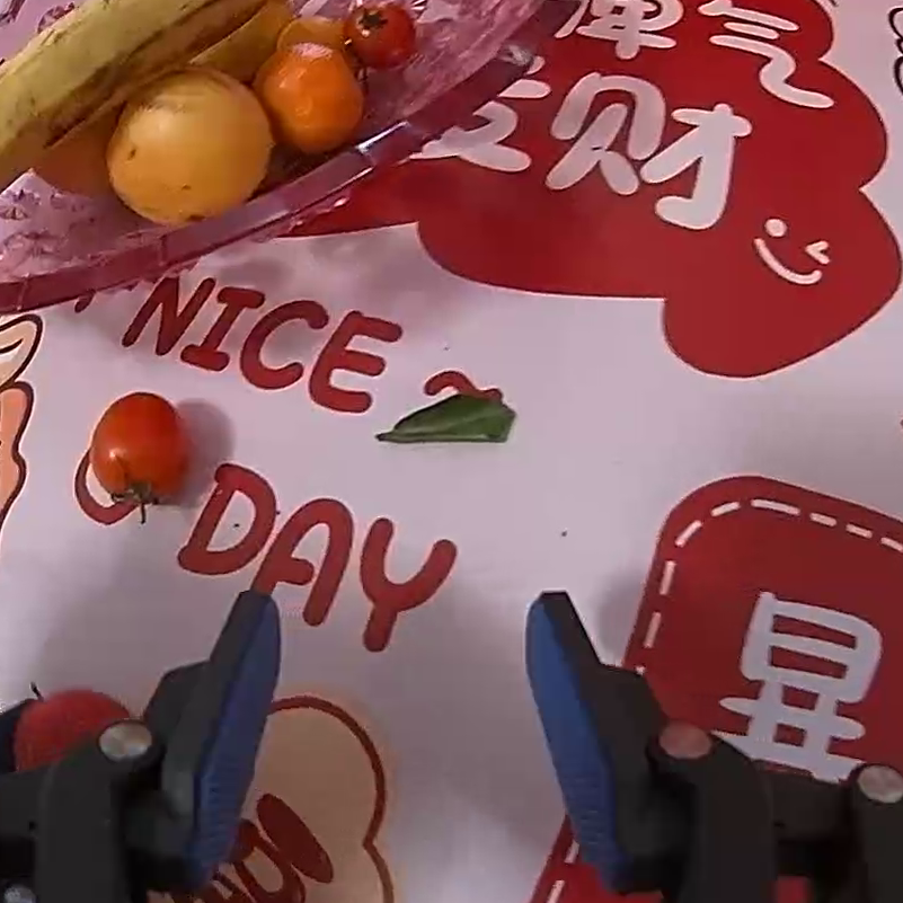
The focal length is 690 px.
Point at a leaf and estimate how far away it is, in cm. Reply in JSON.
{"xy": [451, 424], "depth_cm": 18.2}
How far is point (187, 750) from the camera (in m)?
0.076
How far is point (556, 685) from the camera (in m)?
0.099
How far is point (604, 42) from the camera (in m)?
0.254
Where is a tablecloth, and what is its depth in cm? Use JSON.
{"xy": [625, 443], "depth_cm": 17.3}
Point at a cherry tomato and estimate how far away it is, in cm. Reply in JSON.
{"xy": [136, 449], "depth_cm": 16.9}
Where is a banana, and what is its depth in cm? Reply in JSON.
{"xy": [106, 70], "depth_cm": 16.8}
